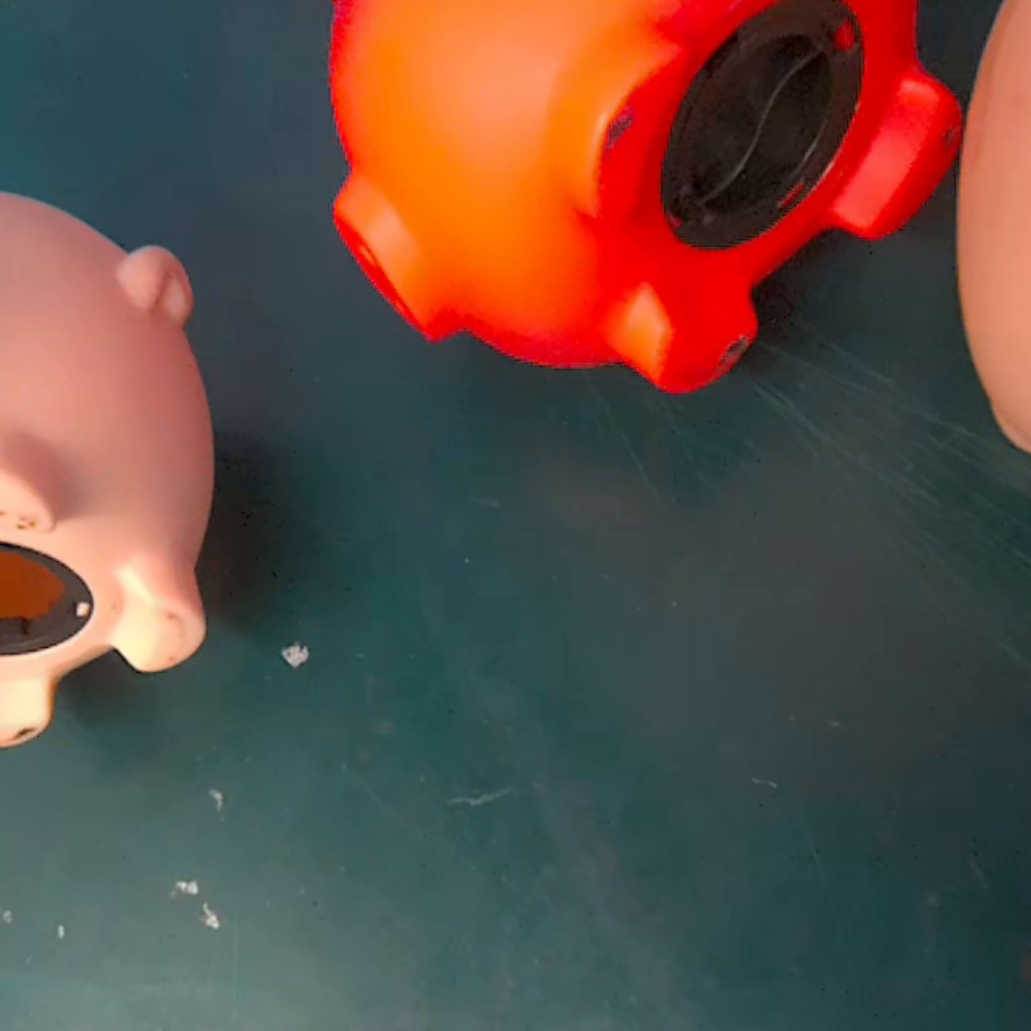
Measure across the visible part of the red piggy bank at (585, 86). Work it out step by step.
Real span: about 12.0 cm
Opposite edges: (333, 86), (942, 86)
Apparent span = 942 - 333 = 609 px
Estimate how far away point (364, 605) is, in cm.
26.3
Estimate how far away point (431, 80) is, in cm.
19.6
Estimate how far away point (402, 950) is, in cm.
23.6
